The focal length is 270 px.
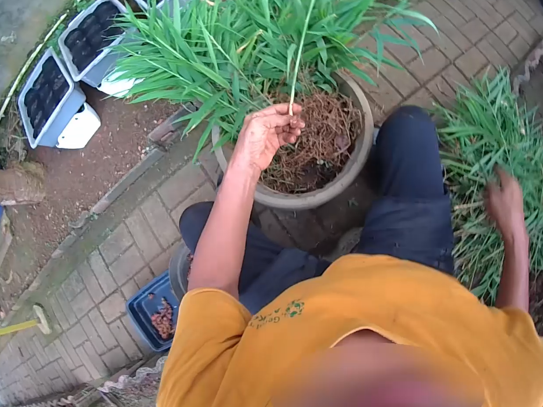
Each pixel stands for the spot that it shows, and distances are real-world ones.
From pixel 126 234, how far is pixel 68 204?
1.231 feet

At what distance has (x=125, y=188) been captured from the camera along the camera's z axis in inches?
40.24

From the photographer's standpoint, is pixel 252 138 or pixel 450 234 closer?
pixel 252 138

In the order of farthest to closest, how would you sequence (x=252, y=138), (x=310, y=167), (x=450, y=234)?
(x=310, y=167) > (x=450, y=234) > (x=252, y=138)

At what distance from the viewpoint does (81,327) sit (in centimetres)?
103.0

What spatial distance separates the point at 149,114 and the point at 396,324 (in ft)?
3.502

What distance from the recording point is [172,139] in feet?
3.256

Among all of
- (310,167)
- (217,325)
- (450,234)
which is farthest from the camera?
(310,167)

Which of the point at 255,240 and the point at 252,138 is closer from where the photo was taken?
the point at 252,138

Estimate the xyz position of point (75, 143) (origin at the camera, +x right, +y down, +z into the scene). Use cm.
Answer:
(-84.2, -23.3, 90.7)

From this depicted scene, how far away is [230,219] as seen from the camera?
0.410m

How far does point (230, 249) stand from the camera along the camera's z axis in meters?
0.407

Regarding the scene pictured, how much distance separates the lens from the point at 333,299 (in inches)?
10.45

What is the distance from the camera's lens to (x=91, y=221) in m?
1.040

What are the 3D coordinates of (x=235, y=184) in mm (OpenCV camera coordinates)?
(-56, -29, 412)

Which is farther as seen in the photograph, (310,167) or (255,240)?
(310,167)

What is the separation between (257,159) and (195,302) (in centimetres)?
23.2

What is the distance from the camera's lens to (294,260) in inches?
20.13

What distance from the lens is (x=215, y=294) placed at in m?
0.359

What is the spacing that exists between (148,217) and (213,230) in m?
0.731

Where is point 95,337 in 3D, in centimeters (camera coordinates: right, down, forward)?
(-86.8, 69.2, 100.2)

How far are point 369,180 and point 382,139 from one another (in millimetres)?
400

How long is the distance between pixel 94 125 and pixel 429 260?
4.072 ft
